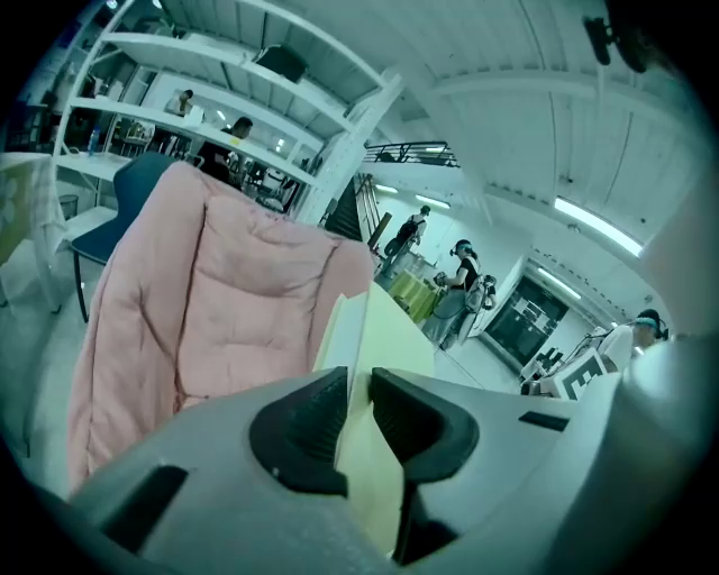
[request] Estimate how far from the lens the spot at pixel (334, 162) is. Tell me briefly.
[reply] 1.039 m or so.
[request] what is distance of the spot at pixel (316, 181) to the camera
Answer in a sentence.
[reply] The spot at pixel (316, 181) sits about 0.957 m away.
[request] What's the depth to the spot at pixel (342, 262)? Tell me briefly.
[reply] About 0.527 m from the camera.
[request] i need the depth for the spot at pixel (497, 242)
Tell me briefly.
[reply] Looks like 3.255 m.
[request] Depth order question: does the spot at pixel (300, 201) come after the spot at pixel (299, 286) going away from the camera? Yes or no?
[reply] yes
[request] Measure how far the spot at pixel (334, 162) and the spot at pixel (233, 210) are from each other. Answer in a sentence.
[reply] The distance is about 0.999 m.
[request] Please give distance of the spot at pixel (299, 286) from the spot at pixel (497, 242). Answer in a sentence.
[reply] I'd say 4.448 m.
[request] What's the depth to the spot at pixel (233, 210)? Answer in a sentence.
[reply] Its depth is about 0.328 m.
